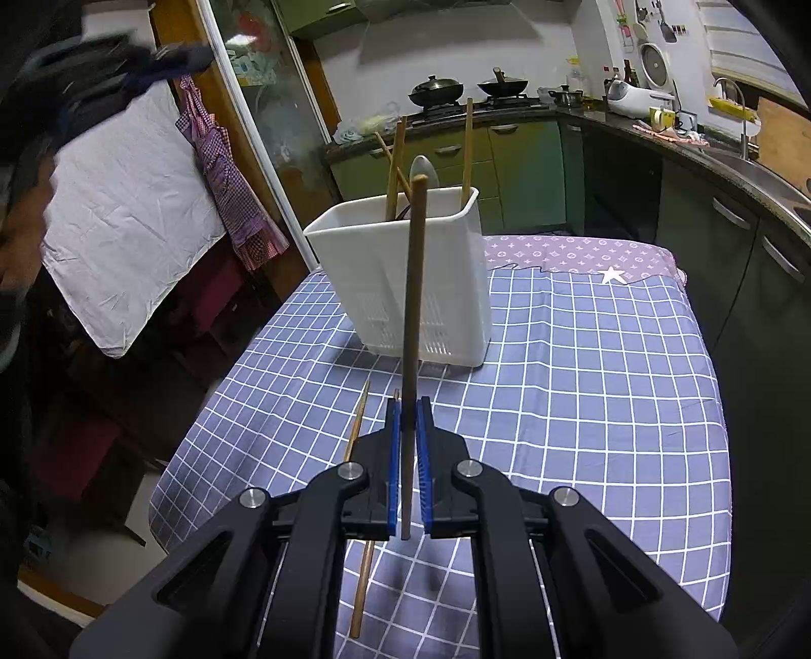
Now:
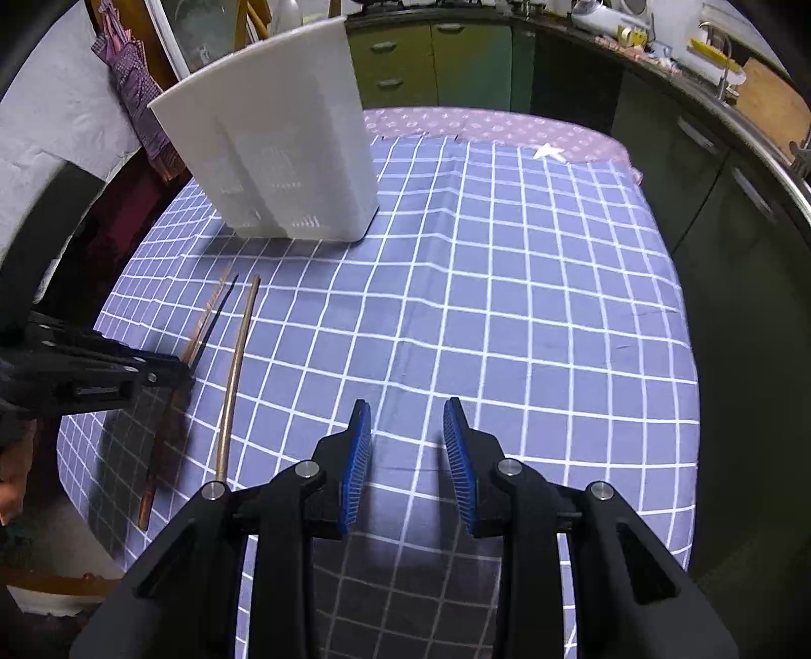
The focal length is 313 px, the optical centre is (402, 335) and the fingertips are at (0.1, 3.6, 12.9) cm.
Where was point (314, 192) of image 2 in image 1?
[453, 331]
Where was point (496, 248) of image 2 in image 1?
[581, 370]
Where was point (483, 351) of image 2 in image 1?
[575, 447]
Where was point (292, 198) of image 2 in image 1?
[433, 333]
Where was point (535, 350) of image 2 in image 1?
[610, 444]
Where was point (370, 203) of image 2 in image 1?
[488, 336]
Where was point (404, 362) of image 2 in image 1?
[522, 459]
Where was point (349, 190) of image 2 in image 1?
[481, 331]
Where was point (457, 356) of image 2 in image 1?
[558, 452]
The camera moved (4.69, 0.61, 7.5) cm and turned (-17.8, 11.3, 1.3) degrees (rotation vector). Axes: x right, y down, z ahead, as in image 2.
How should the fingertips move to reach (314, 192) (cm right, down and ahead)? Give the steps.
Same point in image 1: (453, 331)
Lens distortion: too large to triangulate
Depth by eye ≈ 18.2 cm
Right of the camera ≈ -5.7 cm
Down from the camera ≈ -9.2 cm
Offset = (right, down, depth) − fingertips = (-5.7, -9.2, 18.2) − (0.1, 3.6, 12.9) = (-5.8, -12.8, 5.3) cm
Would the fingertips close on that exact spot? no
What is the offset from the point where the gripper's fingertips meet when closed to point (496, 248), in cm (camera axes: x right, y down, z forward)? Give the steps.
Same point in image 1: (581, 370)
Lens distortion: too large to triangulate
Depth by eye ≈ 20.6 cm
Right of the camera ≈ 6.6 cm
Down from the camera ≈ -6.1 cm
Offset = (right, down, depth) − fingertips = (6.6, -6.1, 20.6) − (0.1, 3.6, 12.9) = (6.5, -9.7, 7.7) cm
Would the fingertips close on that exact spot? no
